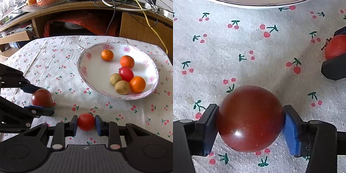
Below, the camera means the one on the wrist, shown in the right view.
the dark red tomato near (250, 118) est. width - 0.038 metres
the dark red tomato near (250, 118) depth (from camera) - 0.125 metres
